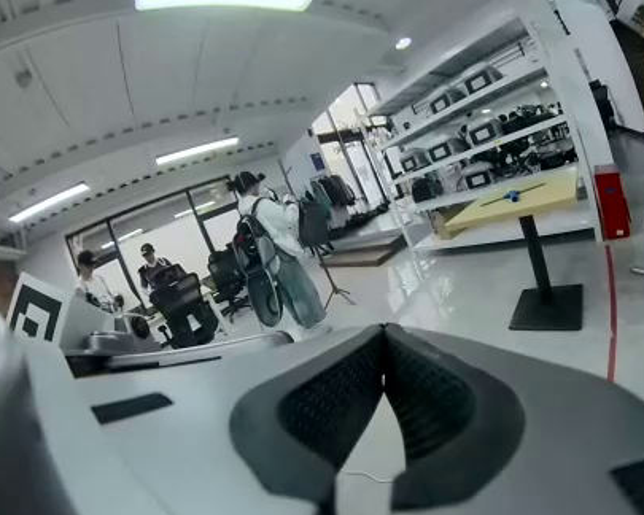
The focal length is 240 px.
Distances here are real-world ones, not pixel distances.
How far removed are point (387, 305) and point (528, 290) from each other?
4.031 feet

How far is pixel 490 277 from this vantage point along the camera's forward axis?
164.8 centimetres

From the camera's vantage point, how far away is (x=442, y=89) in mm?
1624

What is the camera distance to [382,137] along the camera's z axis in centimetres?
244.9

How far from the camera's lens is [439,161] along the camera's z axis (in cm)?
198.1

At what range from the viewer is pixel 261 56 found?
217.3 centimetres

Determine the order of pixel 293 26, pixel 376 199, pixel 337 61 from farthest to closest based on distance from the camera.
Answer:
pixel 376 199, pixel 337 61, pixel 293 26

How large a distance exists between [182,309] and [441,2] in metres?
4.056

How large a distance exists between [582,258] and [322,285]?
10.392 ft

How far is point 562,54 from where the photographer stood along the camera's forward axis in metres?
0.833

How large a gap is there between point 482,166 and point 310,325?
7.063 feet

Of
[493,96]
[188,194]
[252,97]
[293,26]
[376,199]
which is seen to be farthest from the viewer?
[376,199]

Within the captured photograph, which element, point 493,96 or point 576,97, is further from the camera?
point 493,96

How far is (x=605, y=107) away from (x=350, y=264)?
5856mm

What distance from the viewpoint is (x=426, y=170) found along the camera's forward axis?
2.083 meters

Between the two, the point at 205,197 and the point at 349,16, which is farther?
the point at 205,197

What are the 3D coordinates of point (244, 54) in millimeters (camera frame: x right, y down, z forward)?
(-965, -2057, 2057)

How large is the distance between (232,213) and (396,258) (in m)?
3.663

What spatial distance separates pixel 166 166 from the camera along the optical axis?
427.8cm

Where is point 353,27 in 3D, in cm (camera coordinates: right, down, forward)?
(17.5, -229.5, 177.0)

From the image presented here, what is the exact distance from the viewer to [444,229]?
2352mm

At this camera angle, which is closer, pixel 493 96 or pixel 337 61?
pixel 493 96

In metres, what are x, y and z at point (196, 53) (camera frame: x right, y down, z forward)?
(-1.336, -1.822, 1.786)
